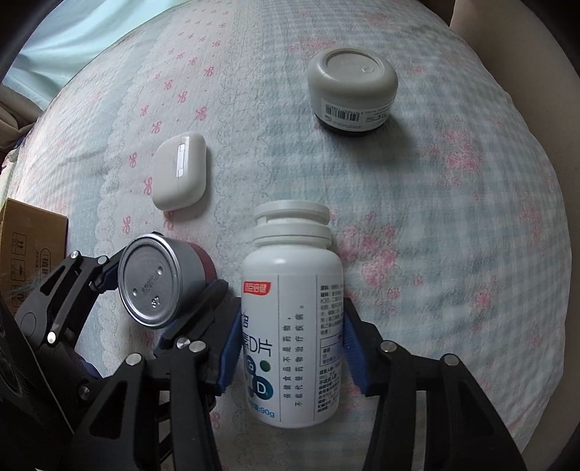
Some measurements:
- how far apart the surface at (255, 360) and the surface at (148, 237)
- 84 mm
- how far apart the surface at (180, 182) and the surface at (316, 251)
- 98 mm
- how far apart the surface at (126, 255) and the surface at (378, 208)
- 153 mm
- Judge whether the surface at (316, 437) lies more than 300 mm away from the camera. Write 1 for yes and 0 for no.
- 0
- Of the surface at (148, 237) and the surface at (378, 208), which is a longer way from the camera?
- the surface at (378, 208)
